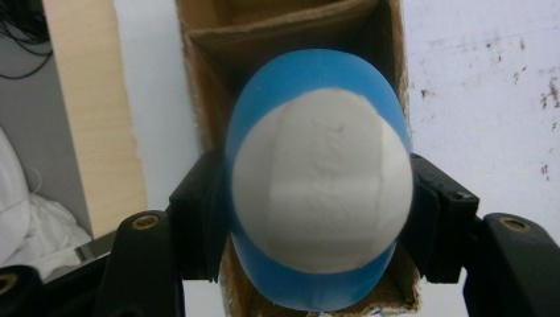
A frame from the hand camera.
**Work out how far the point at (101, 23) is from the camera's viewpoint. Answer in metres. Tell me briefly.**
The camera is 0.306 metres from the point at (101, 23).

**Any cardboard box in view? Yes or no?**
yes

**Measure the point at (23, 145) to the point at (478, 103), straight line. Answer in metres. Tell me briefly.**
Close to 1.330 metres.

